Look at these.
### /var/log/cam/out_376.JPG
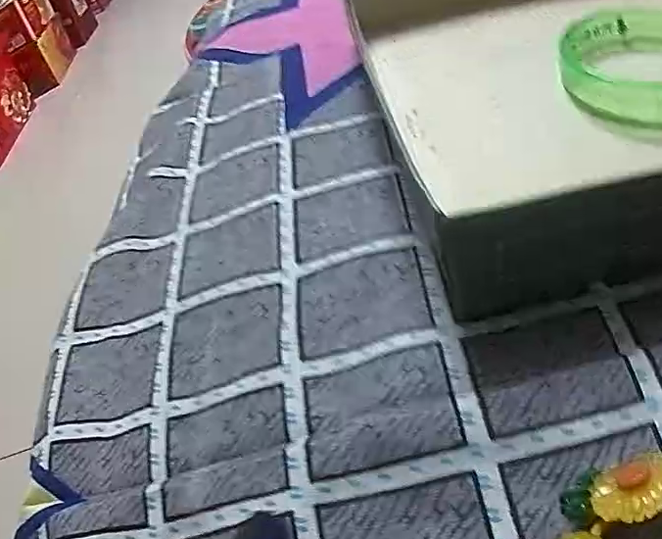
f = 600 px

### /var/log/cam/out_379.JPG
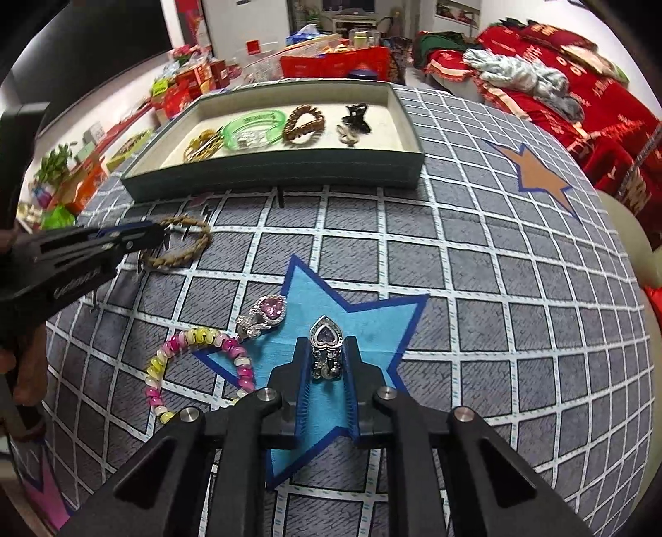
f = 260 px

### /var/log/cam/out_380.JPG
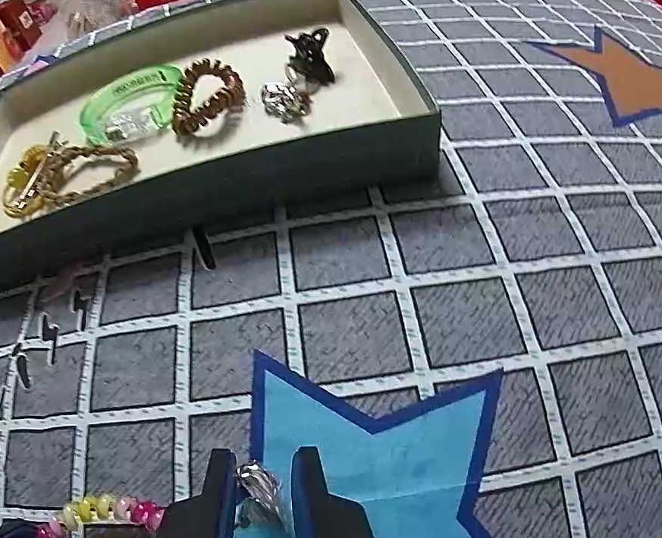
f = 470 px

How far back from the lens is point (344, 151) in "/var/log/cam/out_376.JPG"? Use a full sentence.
Relative to the camera, point (344, 151) in "/var/log/cam/out_376.JPG" sits at a depth of 229mm.
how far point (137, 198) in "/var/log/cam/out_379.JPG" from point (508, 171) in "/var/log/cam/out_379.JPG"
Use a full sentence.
The distance from point (137, 198) in "/var/log/cam/out_379.JPG" to point (508, 171) in "/var/log/cam/out_379.JPG" is 410mm.
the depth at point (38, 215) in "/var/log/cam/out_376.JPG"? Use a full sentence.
From where the picture was taken, point (38, 215) in "/var/log/cam/out_376.JPG" is about 1505mm away.
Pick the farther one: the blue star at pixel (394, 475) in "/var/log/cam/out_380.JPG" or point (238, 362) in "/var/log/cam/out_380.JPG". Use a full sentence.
Measured from the camera, the farther of the blue star at pixel (394, 475) in "/var/log/cam/out_380.JPG" and point (238, 362) in "/var/log/cam/out_380.JPG" is point (238, 362) in "/var/log/cam/out_380.JPG".
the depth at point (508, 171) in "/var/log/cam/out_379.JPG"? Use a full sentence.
From where the picture was taken, point (508, 171) in "/var/log/cam/out_379.JPG" is about 212mm away.
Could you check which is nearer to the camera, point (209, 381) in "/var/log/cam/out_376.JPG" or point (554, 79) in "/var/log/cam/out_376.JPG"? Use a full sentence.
Looking at point (209, 381) in "/var/log/cam/out_376.JPG" and point (554, 79) in "/var/log/cam/out_376.JPG", what sits nearer the lens is point (209, 381) in "/var/log/cam/out_376.JPG".
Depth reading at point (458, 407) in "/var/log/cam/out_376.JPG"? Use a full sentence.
Point (458, 407) in "/var/log/cam/out_376.JPG" sits 139mm from the camera.
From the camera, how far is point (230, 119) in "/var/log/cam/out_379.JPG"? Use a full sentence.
The range from the camera to point (230, 119) in "/var/log/cam/out_379.JPG" is 287mm.
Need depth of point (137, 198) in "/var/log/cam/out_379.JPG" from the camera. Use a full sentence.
In camera coordinates, point (137, 198) in "/var/log/cam/out_379.JPG" has a depth of 208mm.
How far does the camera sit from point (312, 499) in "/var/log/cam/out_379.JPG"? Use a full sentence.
Point (312, 499) in "/var/log/cam/out_379.JPG" appears at a camera distance of 92mm.
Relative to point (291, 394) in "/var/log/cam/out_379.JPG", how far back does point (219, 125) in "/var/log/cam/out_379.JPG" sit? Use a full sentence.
The depth offset of point (219, 125) in "/var/log/cam/out_379.JPG" relative to point (291, 394) in "/var/log/cam/out_379.JPG" is 203mm.
